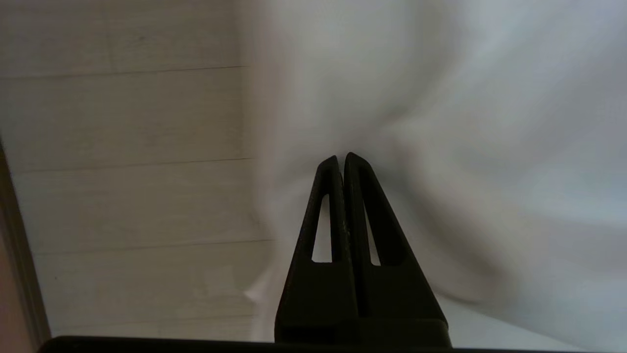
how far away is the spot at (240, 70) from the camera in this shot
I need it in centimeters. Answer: It's about 66.6 cm away.
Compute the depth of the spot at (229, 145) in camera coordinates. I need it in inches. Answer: 27.5 in from the camera.
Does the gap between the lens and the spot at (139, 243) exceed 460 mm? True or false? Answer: true
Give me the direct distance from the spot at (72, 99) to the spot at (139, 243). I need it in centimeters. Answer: Roughly 34.3 cm.
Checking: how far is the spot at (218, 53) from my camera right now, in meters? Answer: Its depth is about 0.656 m.
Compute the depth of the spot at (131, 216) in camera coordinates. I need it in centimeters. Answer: Maybe 72.6 cm.
